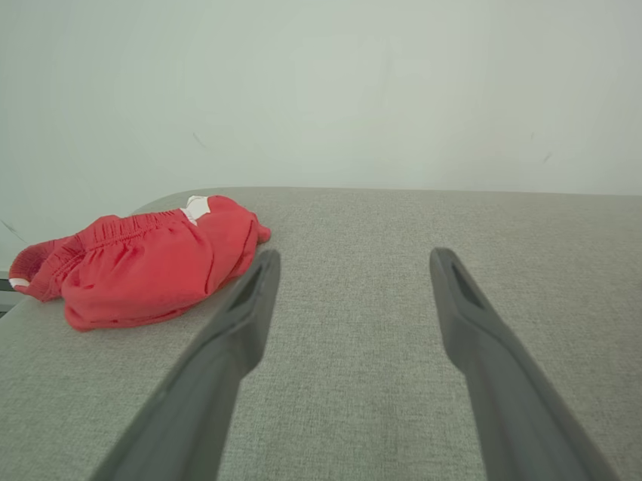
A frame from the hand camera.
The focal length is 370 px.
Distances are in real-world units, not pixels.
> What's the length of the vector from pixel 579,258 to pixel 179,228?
roughly 32.3 cm
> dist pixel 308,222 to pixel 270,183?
roughly 29.7 cm
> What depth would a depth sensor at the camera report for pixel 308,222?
roughly 38.0 cm
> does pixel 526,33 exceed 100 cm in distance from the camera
nope
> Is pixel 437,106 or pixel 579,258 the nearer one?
pixel 579,258
